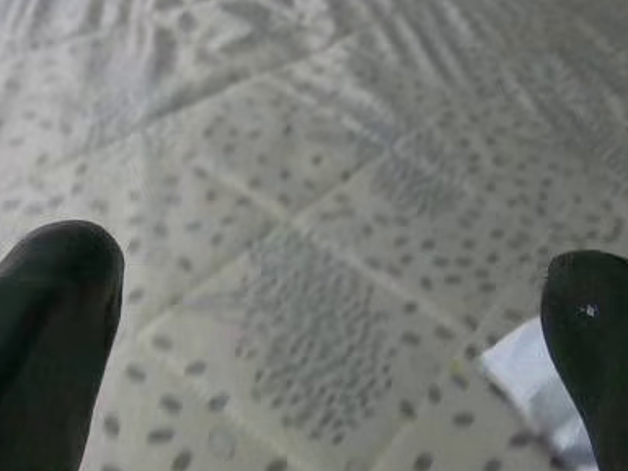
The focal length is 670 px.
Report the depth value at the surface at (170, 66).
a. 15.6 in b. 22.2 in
a.
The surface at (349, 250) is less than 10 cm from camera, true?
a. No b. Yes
a.
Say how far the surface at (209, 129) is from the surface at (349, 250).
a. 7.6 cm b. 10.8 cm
b.
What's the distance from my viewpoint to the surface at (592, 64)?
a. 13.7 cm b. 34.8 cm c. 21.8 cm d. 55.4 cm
d.
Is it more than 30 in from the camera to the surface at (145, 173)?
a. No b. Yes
a.
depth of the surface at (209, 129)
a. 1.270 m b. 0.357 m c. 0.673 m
b.
